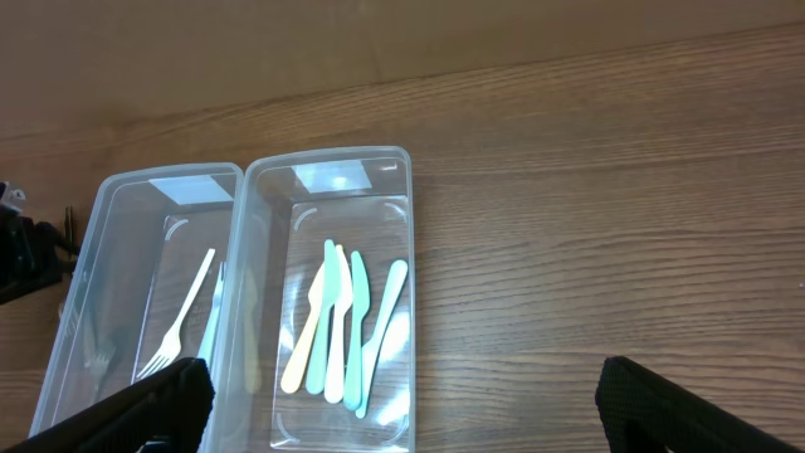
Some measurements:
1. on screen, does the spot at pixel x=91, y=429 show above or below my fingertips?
The spot at pixel x=91, y=429 appears below the fingertips in the picture.
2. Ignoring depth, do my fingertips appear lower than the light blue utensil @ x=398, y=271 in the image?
Yes.
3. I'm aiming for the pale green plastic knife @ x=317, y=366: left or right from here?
For the pale green plastic knife @ x=317, y=366, it's left.
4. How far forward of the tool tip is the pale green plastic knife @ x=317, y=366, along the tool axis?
27.4 centimeters from the fingertips.
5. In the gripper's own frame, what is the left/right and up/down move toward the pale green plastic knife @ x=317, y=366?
The alignment correction needed for the pale green plastic knife @ x=317, y=366 in gripper coordinates is 9.2 centimeters to the left and 26.0 centimeters down.
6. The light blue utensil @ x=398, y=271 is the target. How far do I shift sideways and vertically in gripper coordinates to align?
Aligning the claw with the light blue utensil @ x=398, y=271 in gripper coordinates takes 0.3 centimeters to the left and 17.5 centimeters down.
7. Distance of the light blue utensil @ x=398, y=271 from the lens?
The camera is 47.6 centimeters from the light blue utensil @ x=398, y=271.
